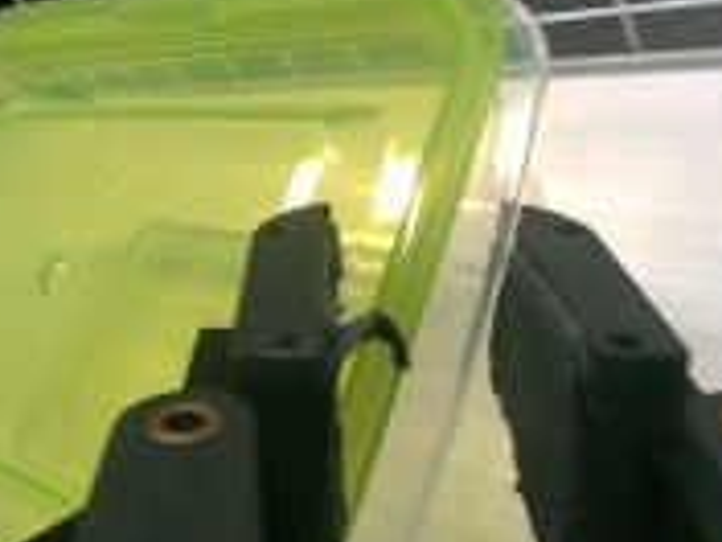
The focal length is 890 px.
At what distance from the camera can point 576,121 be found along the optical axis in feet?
0.630

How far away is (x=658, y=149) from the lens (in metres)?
0.176

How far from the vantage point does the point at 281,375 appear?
75mm

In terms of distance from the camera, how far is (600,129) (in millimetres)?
187

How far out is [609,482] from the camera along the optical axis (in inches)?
2.97
